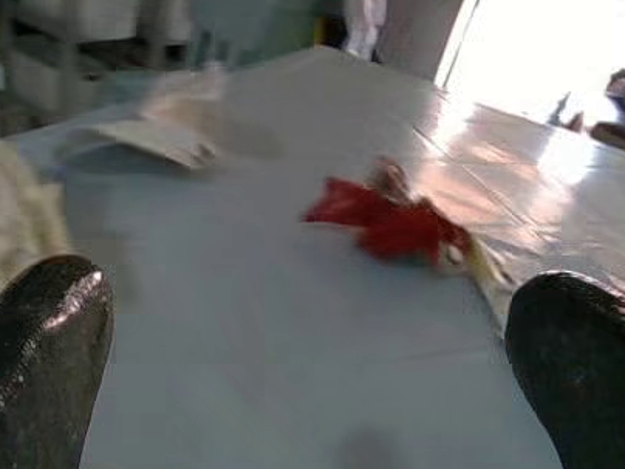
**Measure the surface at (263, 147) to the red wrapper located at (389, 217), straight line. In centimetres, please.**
13.9 cm

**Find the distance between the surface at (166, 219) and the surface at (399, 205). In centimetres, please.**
It comes to 13.1 cm.

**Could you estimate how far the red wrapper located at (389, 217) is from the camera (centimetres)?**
Roughly 35.2 cm from the viewpoint.

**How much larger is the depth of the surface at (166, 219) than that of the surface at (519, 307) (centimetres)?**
Roughly 22.3 cm farther from the camera.

